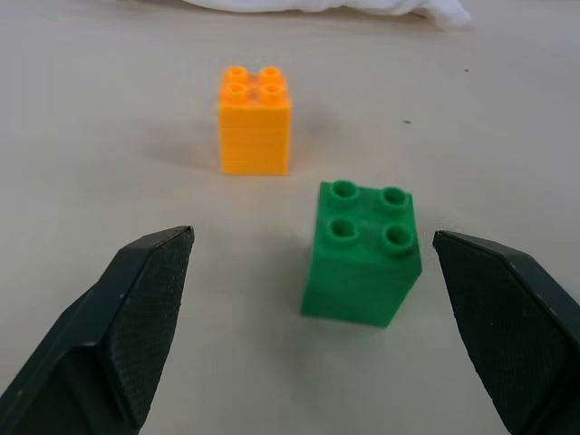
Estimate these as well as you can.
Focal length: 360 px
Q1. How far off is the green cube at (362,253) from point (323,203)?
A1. 0.9 in

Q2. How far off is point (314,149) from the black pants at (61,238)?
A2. I can't see the black pants here.

